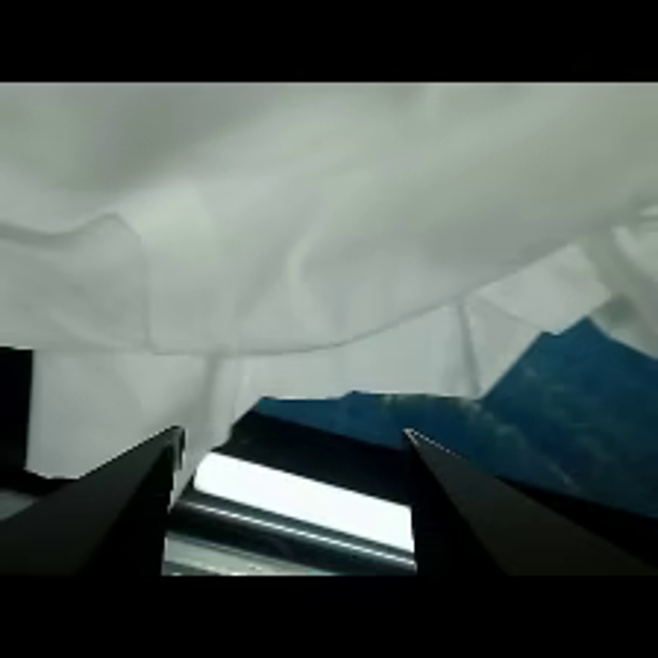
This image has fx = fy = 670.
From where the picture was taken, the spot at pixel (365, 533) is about 29.7 cm away.
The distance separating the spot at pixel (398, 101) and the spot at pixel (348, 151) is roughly 2.3 cm.
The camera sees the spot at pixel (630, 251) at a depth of 24.5 cm.
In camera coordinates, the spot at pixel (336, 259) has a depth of 25.0 cm.
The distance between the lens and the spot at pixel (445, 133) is 23.6 cm.
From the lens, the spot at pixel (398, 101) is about 23.4 cm away.
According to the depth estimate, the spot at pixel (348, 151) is 24.0 cm from the camera.
